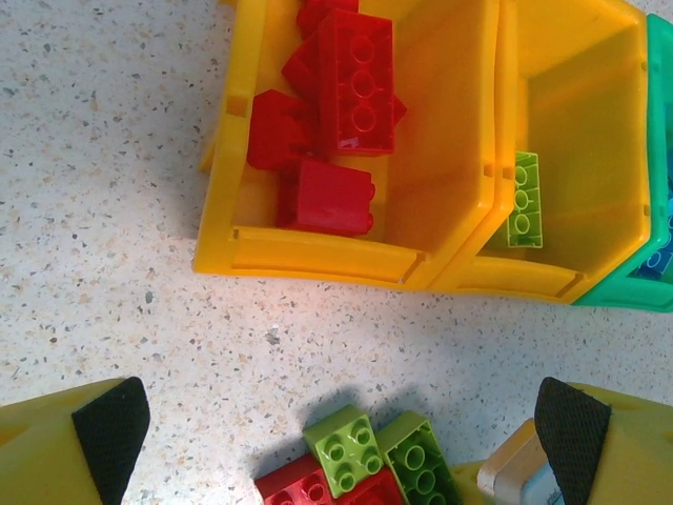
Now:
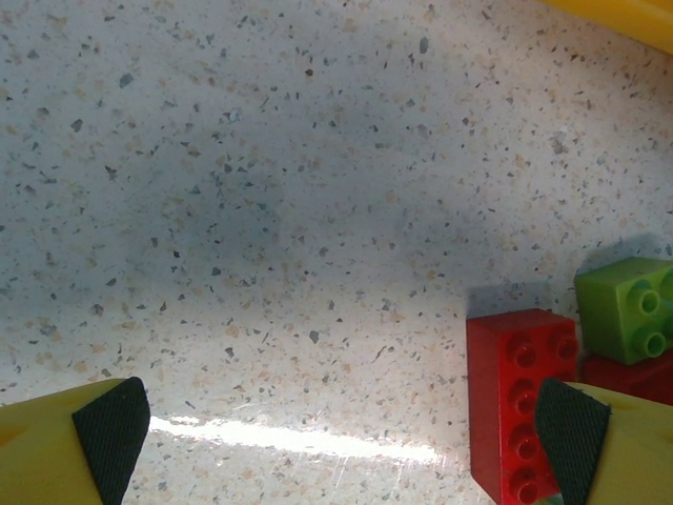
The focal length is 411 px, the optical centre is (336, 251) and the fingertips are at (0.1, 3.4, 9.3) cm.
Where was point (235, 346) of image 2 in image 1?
out of view
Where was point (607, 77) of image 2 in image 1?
[303, 282]
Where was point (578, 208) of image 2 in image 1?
[298, 378]
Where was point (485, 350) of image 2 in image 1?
out of view
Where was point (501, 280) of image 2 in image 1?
[242, 448]
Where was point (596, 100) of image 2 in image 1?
[298, 299]
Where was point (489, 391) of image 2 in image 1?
out of view
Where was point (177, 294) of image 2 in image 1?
out of view
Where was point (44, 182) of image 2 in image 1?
out of view
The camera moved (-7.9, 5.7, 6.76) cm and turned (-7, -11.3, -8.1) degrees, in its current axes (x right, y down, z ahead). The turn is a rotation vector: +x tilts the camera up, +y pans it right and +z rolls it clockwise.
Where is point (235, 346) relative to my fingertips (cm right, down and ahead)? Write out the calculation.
Match in image 1: out of view, so can't triangulate
Depth ≈ 13.2 cm
Right of the camera = (x - centre x) × depth / focal length = (235 - 336) × 13.2 / 411 = -3.2 cm
Down from the camera = (y - centre y) × depth / focal length = (346 - 251) × 13.2 / 411 = 3.1 cm
Offset = (right, down, depth) - fingertips = (-3.2, 3.1, 13.2) - (0.1, 3.4, 9.3) = (-3.3, -0.3, 3.9) cm
Between the fingers? no
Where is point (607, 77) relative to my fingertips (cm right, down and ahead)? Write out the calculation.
Match in image 1: (303, 282)
Lens distortion: small
With the camera's turn undone = (303, 282) rotated by (7, 11.3, 8.1) degrees = (384, 233)
Shift in x = 384 - 607 = -223 px
Pixels from centre = 384 - 336 = 48 px
Depth = (focal length × move right - pixels from centre × move ahead) / shift = (411 × (-7.9) - 48 × 6.76) / (-223) = (-3246.9 - 324.48) / (-223) = -3571.38 / (-223) = 16.0 cm
Right of the camera ≈ 10.7 cm
Down from the camera ≈ -6.9 cm
Offset = (right, down, depth) - fingertips = (10.7, -6.9, 16.0) - (0.1, 3.4, 9.3) = (10.6, -10.3, 6.7) cm
Between the fingers? no
